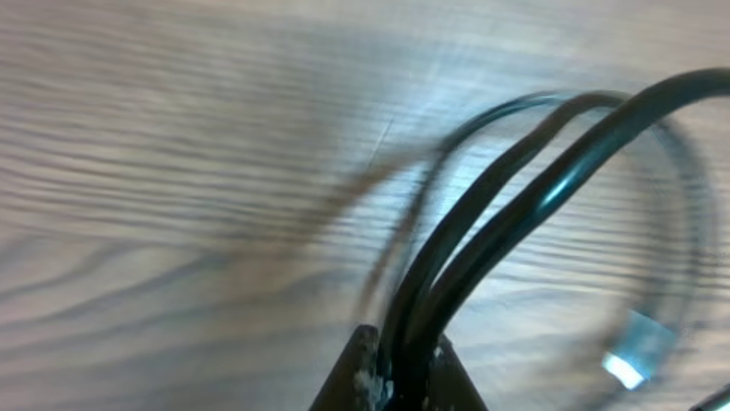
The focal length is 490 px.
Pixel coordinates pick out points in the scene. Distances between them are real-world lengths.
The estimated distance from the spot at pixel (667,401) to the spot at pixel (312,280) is 15 cm.
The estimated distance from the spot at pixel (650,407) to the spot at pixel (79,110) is 25 cm.
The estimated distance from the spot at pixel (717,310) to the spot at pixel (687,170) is 6 cm.
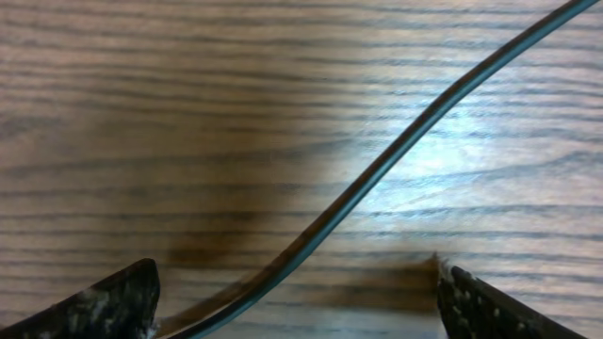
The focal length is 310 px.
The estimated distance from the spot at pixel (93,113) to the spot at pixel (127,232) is 4 cm.
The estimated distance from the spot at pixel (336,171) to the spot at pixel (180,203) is 5 cm.
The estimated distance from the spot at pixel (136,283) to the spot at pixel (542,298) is 13 cm.
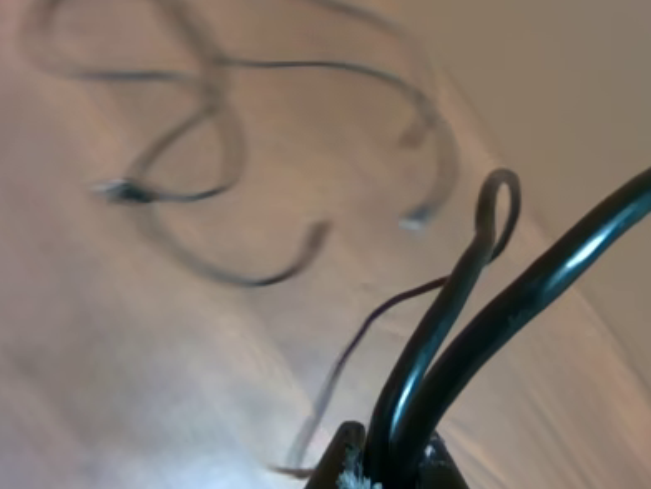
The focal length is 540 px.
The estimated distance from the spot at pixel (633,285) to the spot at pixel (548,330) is 11 cm.
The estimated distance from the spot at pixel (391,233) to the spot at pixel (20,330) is 33 cm.
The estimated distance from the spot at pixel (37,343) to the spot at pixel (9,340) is 2 cm.
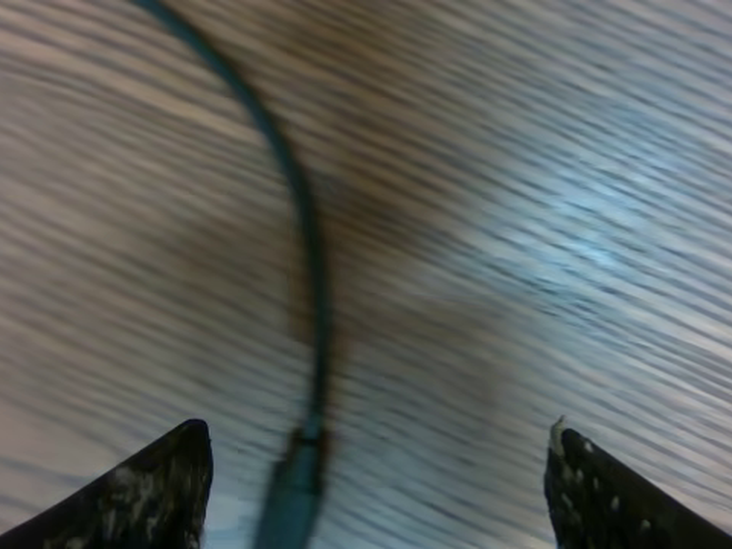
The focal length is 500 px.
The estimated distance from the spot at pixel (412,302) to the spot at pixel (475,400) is 3 cm.
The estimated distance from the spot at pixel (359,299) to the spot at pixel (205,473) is 5 cm.
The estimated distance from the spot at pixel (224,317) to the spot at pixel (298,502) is 5 cm.
